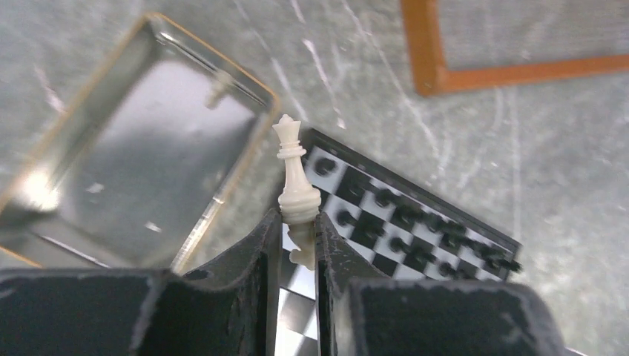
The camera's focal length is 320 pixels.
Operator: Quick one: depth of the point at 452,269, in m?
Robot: 0.332 m
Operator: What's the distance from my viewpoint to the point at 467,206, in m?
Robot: 0.361 m
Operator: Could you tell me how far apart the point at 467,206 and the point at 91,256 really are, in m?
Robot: 0.370 m
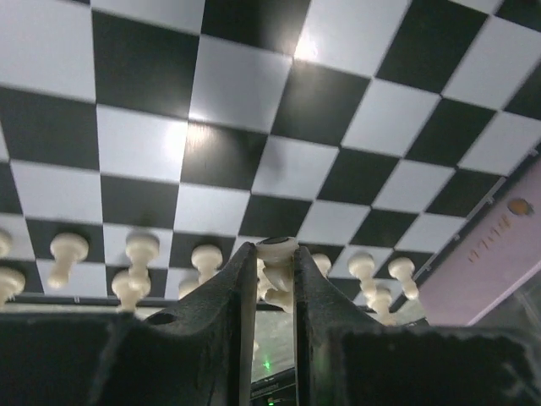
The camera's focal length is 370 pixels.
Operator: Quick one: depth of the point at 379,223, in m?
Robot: 0.196 m
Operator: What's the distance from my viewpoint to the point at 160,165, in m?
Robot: 0.153 m
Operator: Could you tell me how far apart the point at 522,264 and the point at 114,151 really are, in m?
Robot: 0.210 m
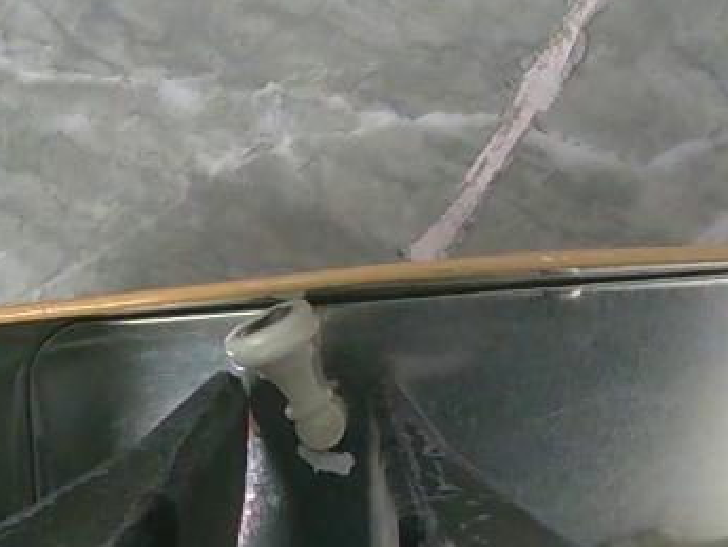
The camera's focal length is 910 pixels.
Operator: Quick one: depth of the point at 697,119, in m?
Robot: 0.163 m
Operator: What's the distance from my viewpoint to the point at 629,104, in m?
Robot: 0.163 m
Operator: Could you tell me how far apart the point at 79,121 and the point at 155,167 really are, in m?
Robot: 0.017 m
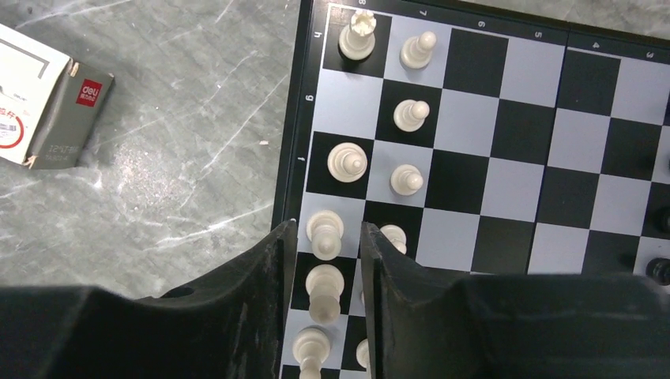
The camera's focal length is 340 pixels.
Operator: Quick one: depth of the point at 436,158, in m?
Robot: 0.181 m
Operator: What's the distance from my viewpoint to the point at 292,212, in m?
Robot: 0.177 m
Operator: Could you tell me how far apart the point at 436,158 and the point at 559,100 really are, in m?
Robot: 0.075 m
